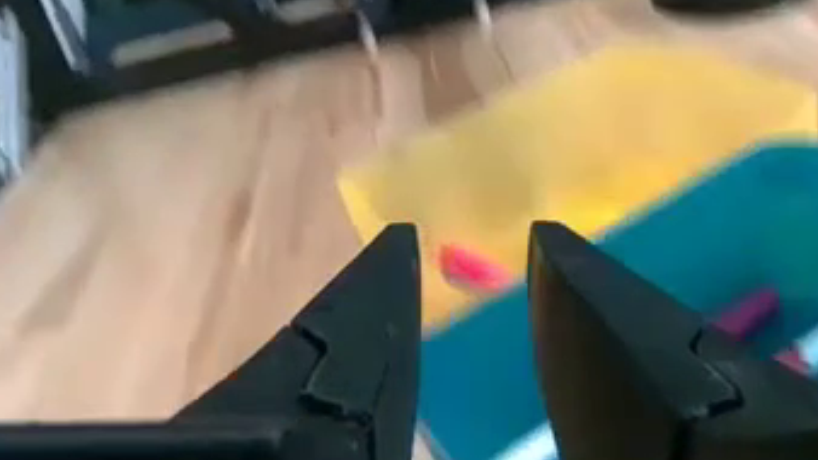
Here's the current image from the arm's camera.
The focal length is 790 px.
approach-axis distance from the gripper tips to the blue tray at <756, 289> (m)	0.176
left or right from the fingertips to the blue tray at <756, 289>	right
